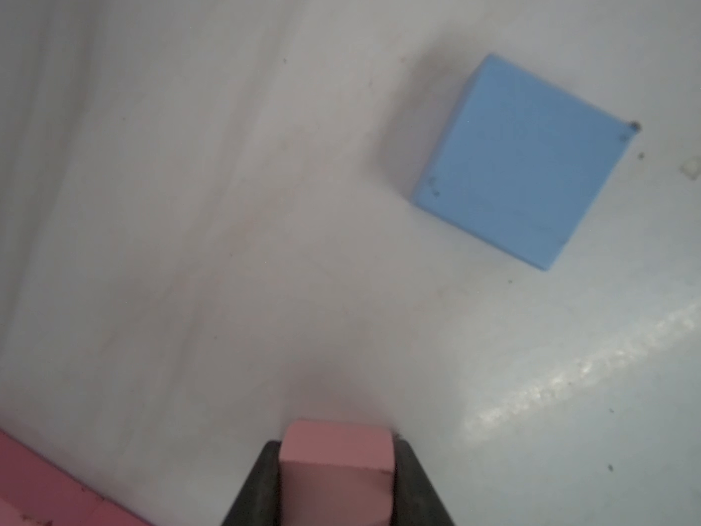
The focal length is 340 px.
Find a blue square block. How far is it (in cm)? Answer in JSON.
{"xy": [520, 161], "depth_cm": 6.4}
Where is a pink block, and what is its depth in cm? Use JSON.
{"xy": [336, 487], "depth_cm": 8.4}
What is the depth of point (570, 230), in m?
0.065
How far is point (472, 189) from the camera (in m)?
0.066
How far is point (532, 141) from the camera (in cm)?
6.3
